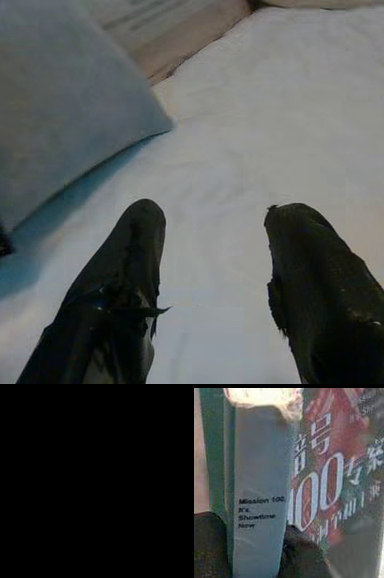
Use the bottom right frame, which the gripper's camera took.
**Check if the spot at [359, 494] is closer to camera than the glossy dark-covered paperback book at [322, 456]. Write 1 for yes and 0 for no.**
0

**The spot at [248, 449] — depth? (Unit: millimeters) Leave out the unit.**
62

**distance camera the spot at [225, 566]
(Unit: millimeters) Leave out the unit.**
70

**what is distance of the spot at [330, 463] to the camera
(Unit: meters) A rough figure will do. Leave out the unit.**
0.14

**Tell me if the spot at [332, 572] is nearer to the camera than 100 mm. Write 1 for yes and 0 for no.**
1

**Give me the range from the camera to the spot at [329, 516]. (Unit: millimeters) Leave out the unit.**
151

